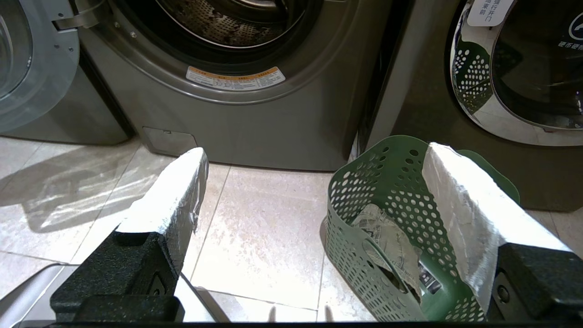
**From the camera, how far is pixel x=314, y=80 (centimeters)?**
About 67.4 centimeters.

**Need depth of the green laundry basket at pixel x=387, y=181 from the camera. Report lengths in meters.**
About 0.779 meters.

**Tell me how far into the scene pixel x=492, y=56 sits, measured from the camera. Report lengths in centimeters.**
About 52.9 centimeters.

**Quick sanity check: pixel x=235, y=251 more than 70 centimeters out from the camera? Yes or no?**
Yes.

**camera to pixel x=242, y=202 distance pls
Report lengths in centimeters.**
About 91.4 centimeters.

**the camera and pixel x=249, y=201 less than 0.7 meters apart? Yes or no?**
No.

